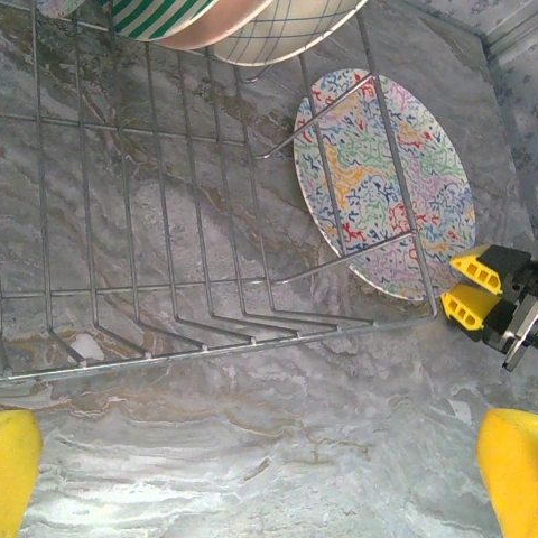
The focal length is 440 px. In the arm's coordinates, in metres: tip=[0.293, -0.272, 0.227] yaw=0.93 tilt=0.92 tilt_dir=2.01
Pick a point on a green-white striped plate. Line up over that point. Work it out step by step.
Green-white striped plate: at (138, 19)
Where the gripper would land: (79, 425)
Error right in the picture ≈ -0.004 m
Error up in the picture ≈ 0.261 m
Picture right, in the arm's axes = (cos(yaw), sin(yaw)) = (cos(0.93), sin(0.93)) = (0.598, 0.802)
Picture up, in the arm's axes = (-sin(yaw), cos(yaw)) = (-0.802, 0.598)
Move = error right × picture right + error up × picture up = -0.004 × (0.598, 0.802) + 0.261 × (-0.802, 0.598) = (-0.212, 0.153) m
Target = tip + move = (0.293, -0.272) + (-0.212, 0.153) = (0.081, -0.119) m
Distance to move = √((-0.212)² + 0.153²) = 0.261 m
Lined up already (within 0.02 m)? 0.261 ≥ 0.02, so no
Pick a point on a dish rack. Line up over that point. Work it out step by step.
Dish rack: at (260, 324)
Where the gripper would land: (79, 425)
Error right in the picture ≈ 0.124 m
Error up in the picture ≈ 0.074 m
Picture right, in the arm's axes = (cos(yaw), sin(yaw)) = (cos(0.93), sin(0.93)) = (0.598, 0.802)
Picture up, in the arm's axes = (-sin(yaw), cos(yaw)) = (-0.802, 0.598)
Move = error right × picture right + error up × picture up = 0.124 × (0.598, 0.802) + 0.074 × (-0.802, 0.598) = (0.015, 0.144) m
Target = tip + move = (0.293, -0.272) + (0.015, 0.144) = (0.308, -0.128) m
Distance to move = √(0.015² + 0.144²) = 0.145 m
Lined up already (within 0.02 m)? 0.145 ≥ 0.02, so no
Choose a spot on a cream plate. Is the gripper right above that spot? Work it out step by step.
Cream plate: at (370, 202)
Where the gripper would land: (79, 425)
Error right in the picture ≈ 0.248 m
Error up in the picture ≈ 0.209 m
Picture right, in the arm's axes = (cos(yaw), sin(yaw)) = (cos(0.93), sin(0.93)) = (0.598, 0.802)
Picture up, in the arm's axes = (-sin(yaw), cos(yaw)) = (-0.802, 0.598)
Move = error right × picture right + error up × picture up = 0.248 × (0.598, 0.802) + 0.209 × (-0.802, 0.598) = (-0.019, 0.324) m
Target = tip + move = (0.293, -0.272) + (-0.019, 0.324) = (0.274, 0.052) m
Distance to move = √((-0.019)² + 0.324²) = 0.325 m
Lined up (within 0.02 m)? 0.325 ≥ 0.02, so no
